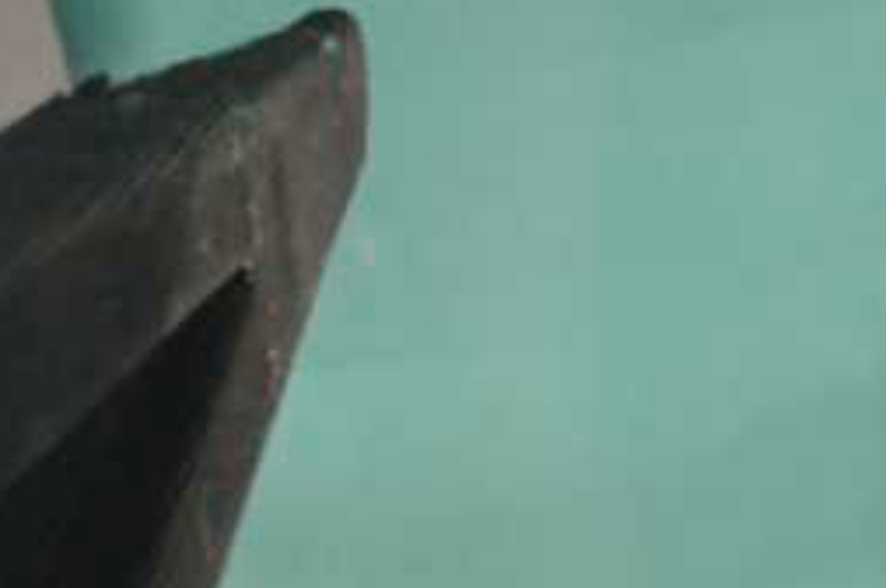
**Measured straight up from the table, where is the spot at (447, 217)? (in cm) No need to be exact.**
0

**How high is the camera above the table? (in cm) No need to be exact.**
39

